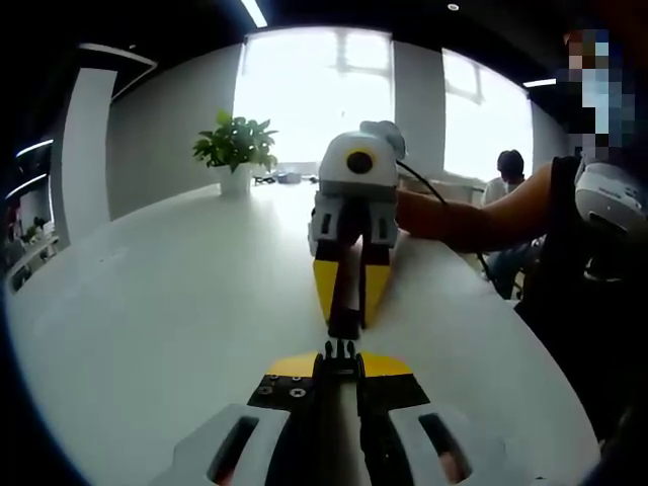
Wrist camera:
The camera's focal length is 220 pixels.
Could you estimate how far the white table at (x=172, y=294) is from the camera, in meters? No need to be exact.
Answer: 0.18 m
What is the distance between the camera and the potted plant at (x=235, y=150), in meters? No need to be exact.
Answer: 0.71 m
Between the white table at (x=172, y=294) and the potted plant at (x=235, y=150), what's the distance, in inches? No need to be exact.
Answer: 28 in
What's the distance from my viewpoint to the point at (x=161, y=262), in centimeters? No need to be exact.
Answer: 24 cm
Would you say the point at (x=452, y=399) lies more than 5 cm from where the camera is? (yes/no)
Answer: yes
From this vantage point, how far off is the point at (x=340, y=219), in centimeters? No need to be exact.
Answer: 21 cm
